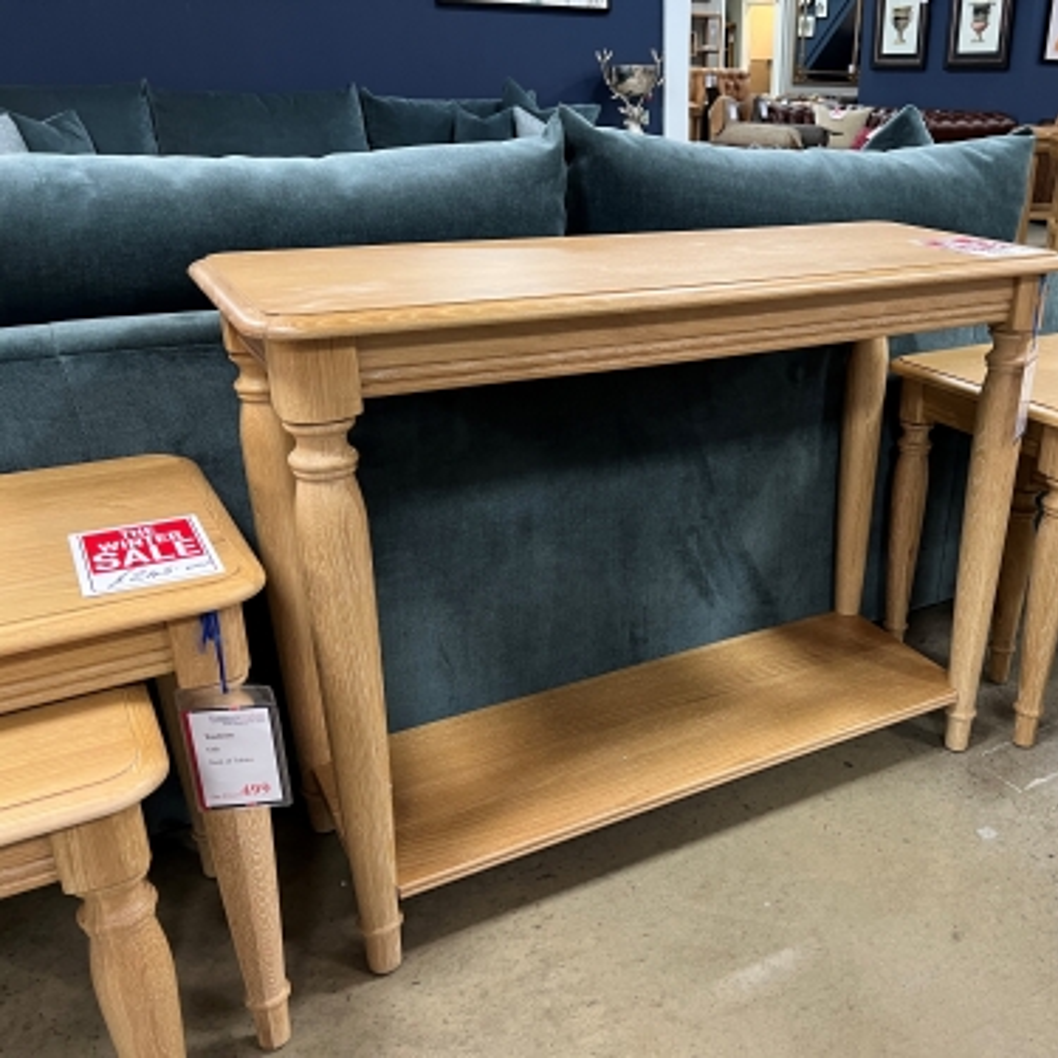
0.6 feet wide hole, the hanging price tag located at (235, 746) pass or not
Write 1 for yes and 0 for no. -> 1
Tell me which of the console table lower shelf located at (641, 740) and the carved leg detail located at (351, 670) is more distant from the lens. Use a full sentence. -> Between the carved leg detail located at (351, 670) and the console table lower shelf located at (641, 740), the one that lies farther from the camera is the console table lower shelf.
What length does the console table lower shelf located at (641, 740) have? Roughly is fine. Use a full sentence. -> The longest visible dimension of the console table lower shelf located at (641, 740) is 3 feet.
